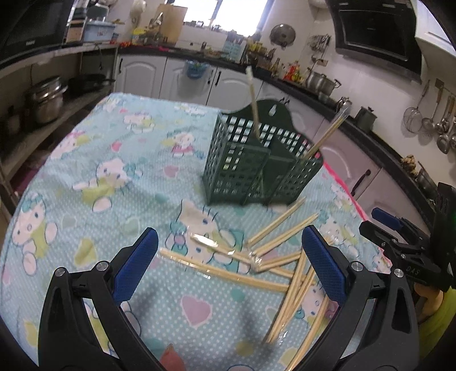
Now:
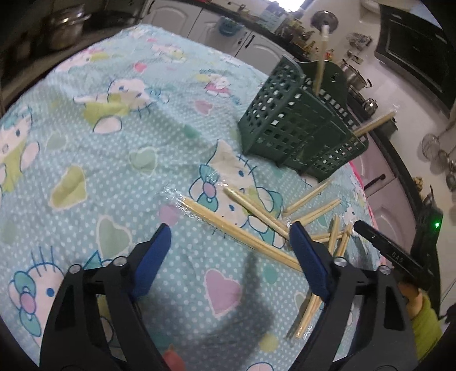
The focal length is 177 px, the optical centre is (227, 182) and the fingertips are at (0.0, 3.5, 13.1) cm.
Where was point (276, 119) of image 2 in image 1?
[223, 171]
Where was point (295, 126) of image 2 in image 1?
[240, 172]
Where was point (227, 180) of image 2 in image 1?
[192, 230]
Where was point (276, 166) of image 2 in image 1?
[239, 206]
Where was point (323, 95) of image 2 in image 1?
[268, 130]
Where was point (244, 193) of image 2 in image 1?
[208, 236]
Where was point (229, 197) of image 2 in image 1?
[196, 242]
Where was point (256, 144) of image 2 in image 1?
[214, 195]
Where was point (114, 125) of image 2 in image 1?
[106, 203]
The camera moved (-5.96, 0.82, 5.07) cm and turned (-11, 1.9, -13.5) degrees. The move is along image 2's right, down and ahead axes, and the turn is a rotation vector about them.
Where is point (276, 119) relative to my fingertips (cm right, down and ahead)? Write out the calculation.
Match in image 1: (223, 171)
Lens distortion: too large to triangulate
Depth by eye ≈ 17.4 cm
Right of the camera ≈ 5.2 cm
Down from the camera ≈ -6.7 cm
Offset = (right, down, depth) − fingertips = (5.2, -6.7, 17.4) − (0.0, 3.5, 13.1) = (5.2, -10.2, 4.3) cm
Between the fingers? no
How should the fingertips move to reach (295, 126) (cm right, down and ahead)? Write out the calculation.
Match in image 1: (240, 172)
Lens distortion: too large to triangulate
Depth by eye ≈ 18.2 cm
Right of the camera ≈ 7.7 cm
Down from the camera ≈ -6.3 cm
Offset = (right, down, depth) − fingertips = (7.7, -6.3, 18.2) − (0.0, 3.5, 13.1) = (7.7, -9.8, 5.1) cm
Between the fingers? no
